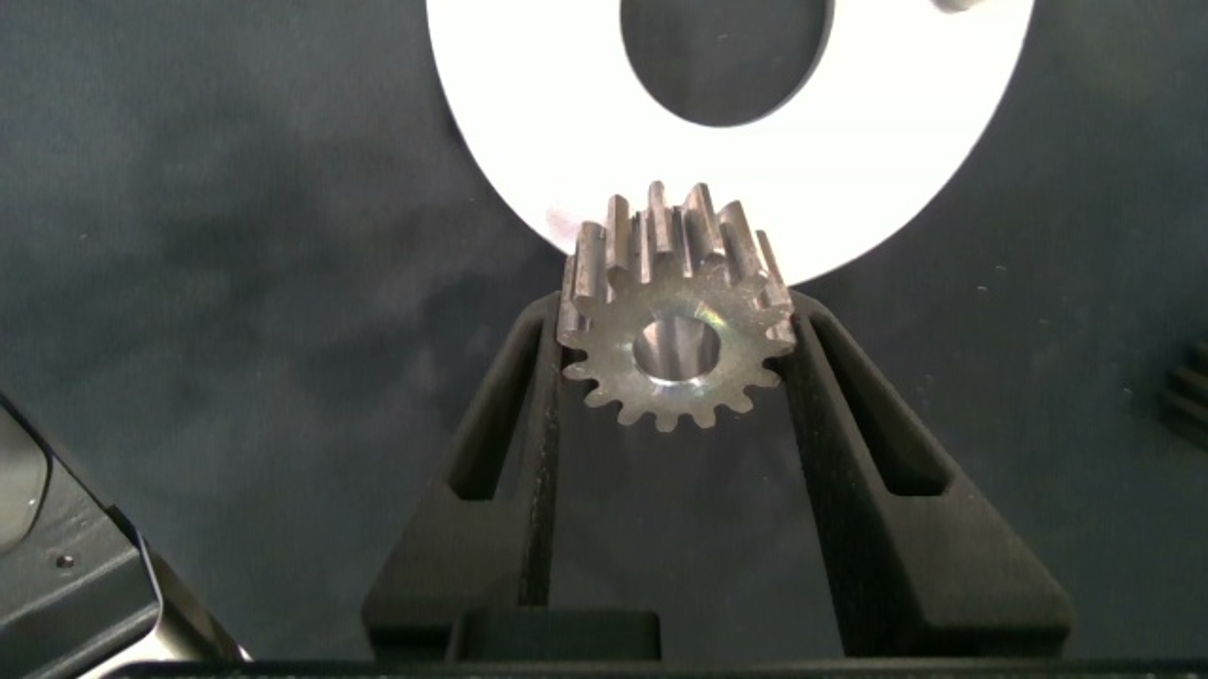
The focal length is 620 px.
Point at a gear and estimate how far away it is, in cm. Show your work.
Pixel: (676, 304)
Edges: (559, 316), (787, 296)
Span in pixels = √((787 − 559)² + (316 − 296)²) = 229 px
Real span ≈ 3.9 cm
Distance = focal length × real span ÷ span in pixels = 620 × 3.9 ÷ 229 = 10.6 cm
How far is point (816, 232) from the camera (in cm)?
15.8
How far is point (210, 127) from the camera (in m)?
0.157
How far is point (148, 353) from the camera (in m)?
0.181
